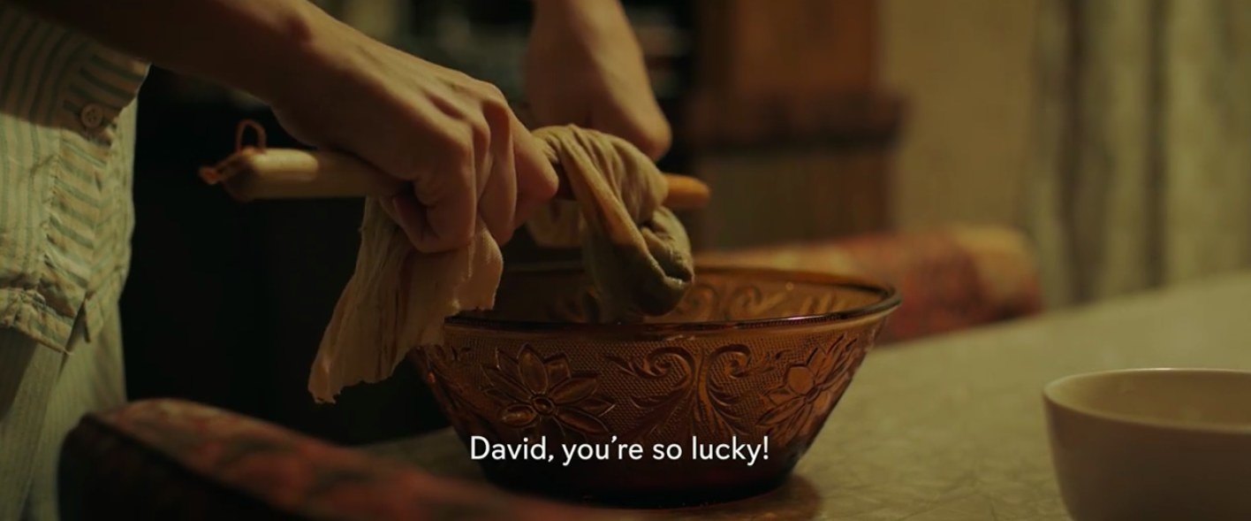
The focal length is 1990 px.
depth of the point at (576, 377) Around 101.5 cm.
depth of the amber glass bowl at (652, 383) Around 101.7 cm.
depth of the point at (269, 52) Around 90.8 cm.
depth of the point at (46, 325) Around 111.9 cm.
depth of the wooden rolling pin Around 93.8 cm.
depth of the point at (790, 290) Around 119.0 cm.
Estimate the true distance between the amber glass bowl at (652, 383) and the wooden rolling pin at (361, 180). Around 18.8 cm.
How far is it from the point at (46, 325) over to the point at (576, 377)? Around 31.8 cm.
